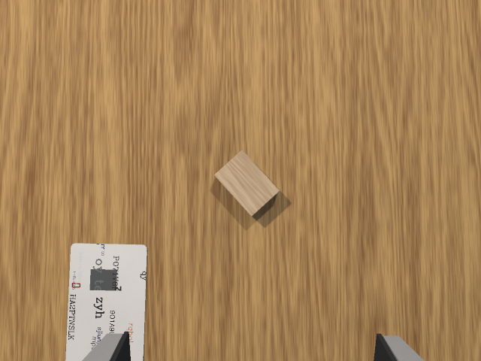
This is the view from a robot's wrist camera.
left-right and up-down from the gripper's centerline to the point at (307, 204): 43 mm to the right, 13 mm up
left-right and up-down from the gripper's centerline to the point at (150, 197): 67 mm to the left, 17 mm up
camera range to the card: 256 mm
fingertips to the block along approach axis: 128 mm
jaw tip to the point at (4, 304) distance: 215 mm
